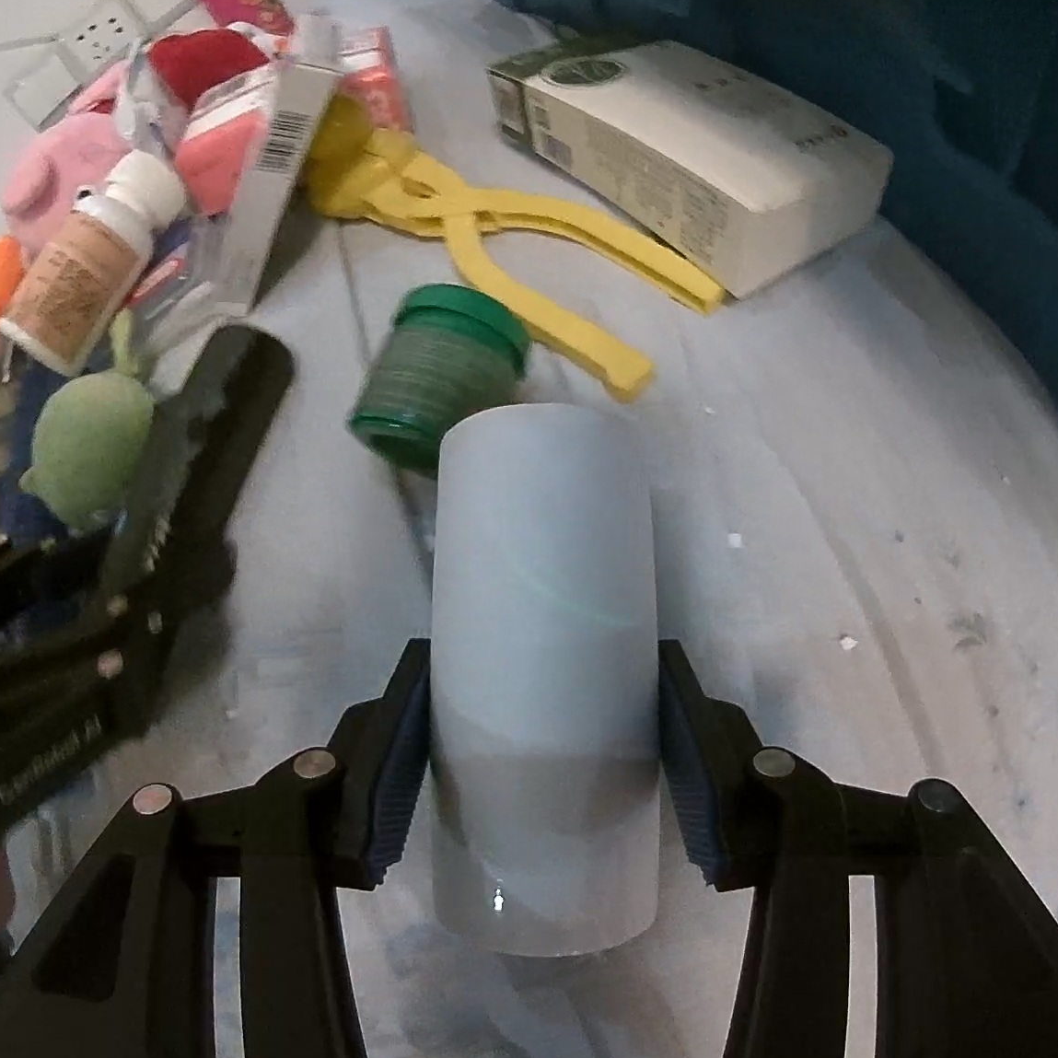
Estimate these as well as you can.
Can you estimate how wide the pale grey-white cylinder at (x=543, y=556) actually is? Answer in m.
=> Somewhere near 0.042 meters.
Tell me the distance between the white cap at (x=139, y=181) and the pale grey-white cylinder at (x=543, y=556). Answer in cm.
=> I'd say 24.7 centimeters.
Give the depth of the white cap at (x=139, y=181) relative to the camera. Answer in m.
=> Looks like 0.173 meters.
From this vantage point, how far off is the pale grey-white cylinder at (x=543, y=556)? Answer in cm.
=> The pale grey-white cylinder at (x=543, y=556) sits about 10.0 centimeters away.
